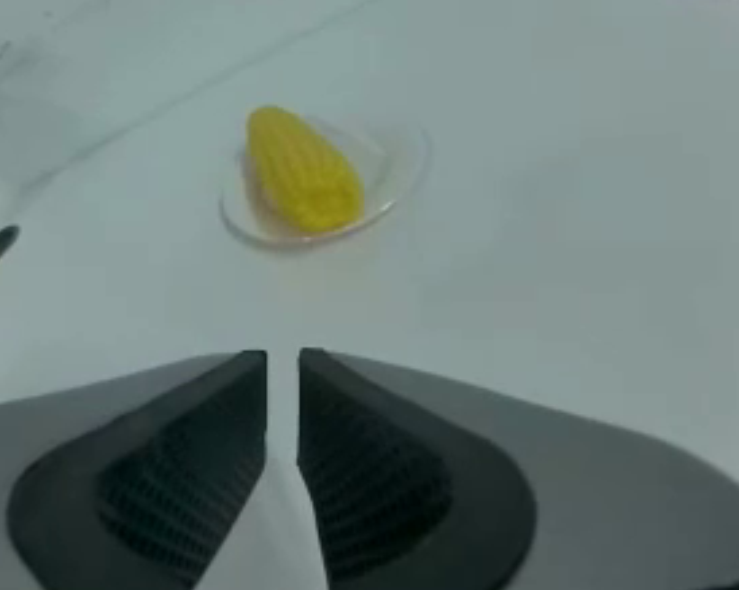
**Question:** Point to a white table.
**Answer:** (629,168)

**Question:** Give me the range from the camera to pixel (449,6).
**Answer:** about 44 centimetres

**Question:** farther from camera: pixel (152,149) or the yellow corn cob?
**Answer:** pixel (152,149)

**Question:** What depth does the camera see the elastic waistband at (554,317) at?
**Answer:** not found

